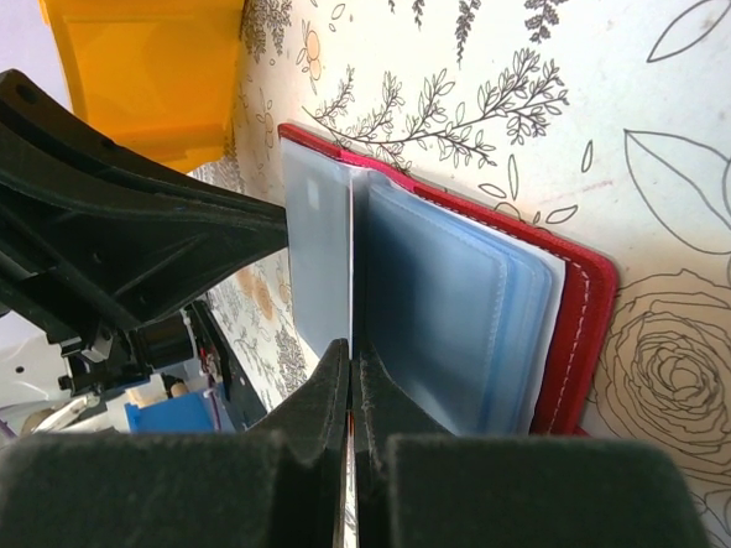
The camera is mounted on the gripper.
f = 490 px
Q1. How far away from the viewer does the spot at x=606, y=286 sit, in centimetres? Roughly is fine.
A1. around 9 centimetres

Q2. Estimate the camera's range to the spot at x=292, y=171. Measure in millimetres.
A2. around 189 millimetres

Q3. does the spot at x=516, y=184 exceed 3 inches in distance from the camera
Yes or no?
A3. yes

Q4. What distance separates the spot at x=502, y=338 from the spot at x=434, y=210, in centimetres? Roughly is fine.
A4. around 4 centimetres

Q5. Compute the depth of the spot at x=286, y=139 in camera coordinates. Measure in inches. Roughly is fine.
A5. around 8 inches

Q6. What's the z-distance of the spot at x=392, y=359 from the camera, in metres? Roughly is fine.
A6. around 0.16 metres

